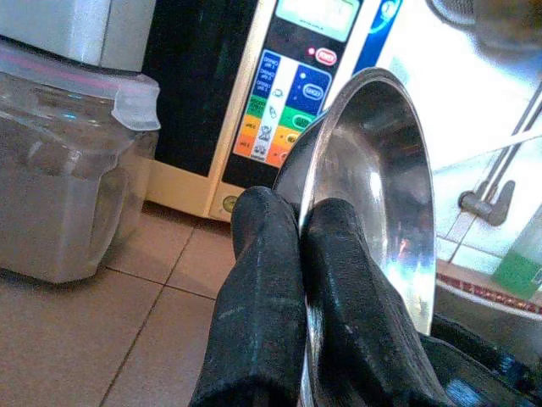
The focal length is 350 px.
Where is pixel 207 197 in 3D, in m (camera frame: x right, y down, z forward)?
(-0.064, -0.006, 0.340)

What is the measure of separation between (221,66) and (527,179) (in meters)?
0.506

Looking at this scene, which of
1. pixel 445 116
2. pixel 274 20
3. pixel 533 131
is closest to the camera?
pixel 274 20

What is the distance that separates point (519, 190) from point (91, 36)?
23.97 inches

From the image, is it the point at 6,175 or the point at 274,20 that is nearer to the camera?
the point at 6,175

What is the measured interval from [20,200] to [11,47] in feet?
0.267

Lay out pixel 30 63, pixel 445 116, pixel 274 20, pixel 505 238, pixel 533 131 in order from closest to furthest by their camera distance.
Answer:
pixel 30 63 → pixel 274 20 → pixel 533 131 → pixel 445 116 → pixel 505 238

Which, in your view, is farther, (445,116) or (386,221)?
(445,116)

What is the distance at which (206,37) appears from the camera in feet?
0.960

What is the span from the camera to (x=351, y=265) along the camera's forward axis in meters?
0.067

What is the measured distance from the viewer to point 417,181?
234 millimetres

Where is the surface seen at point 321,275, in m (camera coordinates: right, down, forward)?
(0.010, 0.014, 0.068)

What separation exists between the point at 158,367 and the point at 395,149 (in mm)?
199

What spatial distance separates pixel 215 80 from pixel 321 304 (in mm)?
279

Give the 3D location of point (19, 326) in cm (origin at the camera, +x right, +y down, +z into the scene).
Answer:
(-14.3, 6.9, 19.3)

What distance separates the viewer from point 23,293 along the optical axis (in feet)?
0.699

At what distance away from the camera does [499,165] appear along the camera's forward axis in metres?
0.497

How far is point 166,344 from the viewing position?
21.6 centimetres

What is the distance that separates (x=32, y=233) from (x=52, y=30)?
0.373 feet

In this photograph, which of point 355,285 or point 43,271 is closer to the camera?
point 355,285

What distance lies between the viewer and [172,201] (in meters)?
0.340

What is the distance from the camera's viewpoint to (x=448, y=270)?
53.2 centimetres

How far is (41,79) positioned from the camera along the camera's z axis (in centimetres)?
17.6
